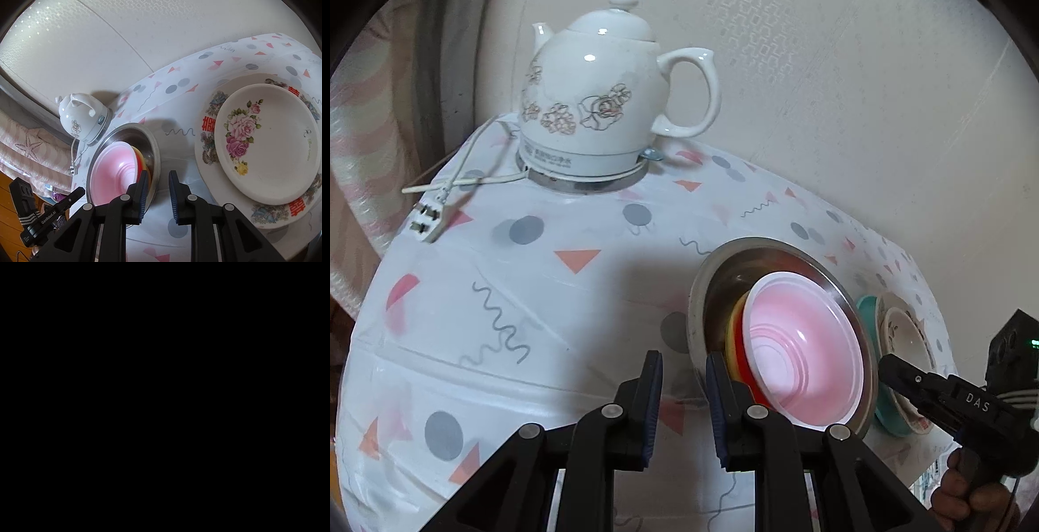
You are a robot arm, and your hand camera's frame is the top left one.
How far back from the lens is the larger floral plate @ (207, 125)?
14.4 centimetres.
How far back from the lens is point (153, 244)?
13.5 centimetres.
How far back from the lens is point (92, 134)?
34.7 centimetres.
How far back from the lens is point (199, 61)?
27.3 centimetres.
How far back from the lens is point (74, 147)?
49.1 centimetres.
